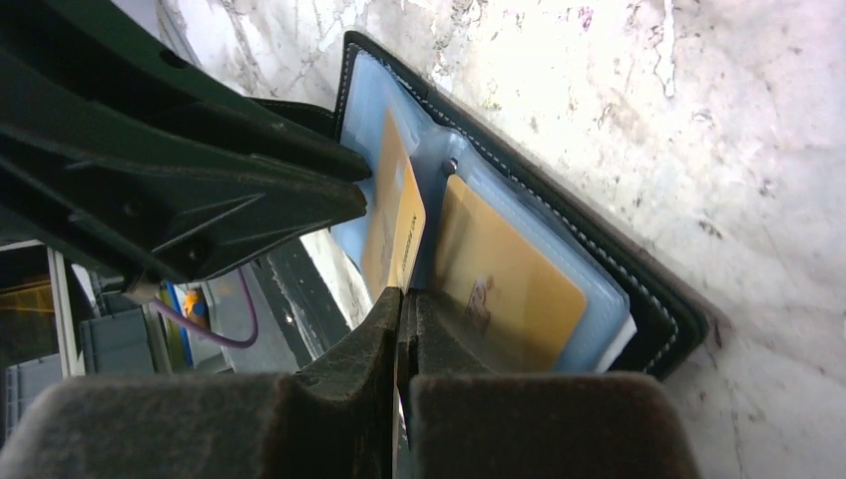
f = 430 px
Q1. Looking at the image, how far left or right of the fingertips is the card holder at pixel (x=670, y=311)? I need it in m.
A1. right: 0.056

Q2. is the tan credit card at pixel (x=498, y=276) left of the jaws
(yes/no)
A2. No.

